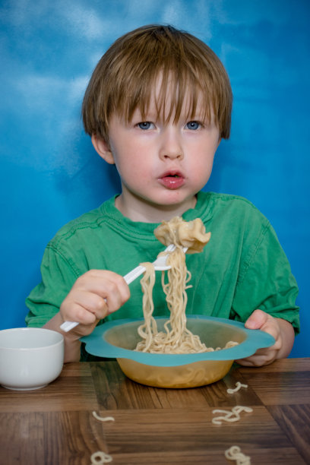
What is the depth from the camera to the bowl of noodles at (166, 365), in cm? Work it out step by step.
Edges: (85, 351), (274, 342)
Physical size across the view ≈ 14.0 cm
Size in pixels = √((274 - 85)² + (351 - 342)²) = 189 px
Focal length ≈ 720 px
Distance = focal length · physical size / size in pixels = 720 · 14.0 / 189 = 53.3 cm
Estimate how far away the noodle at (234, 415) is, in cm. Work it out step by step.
Edges: (212, 418), (252, 411)
Physical size across the view ≈ 2.8 cm
Size in pixels = √((252 - 212)² + (418 - 411)²) = 41 px
Distance = focal length · physical size / size in pixels = 720 · 2.8 / 41 = 49.2 cm
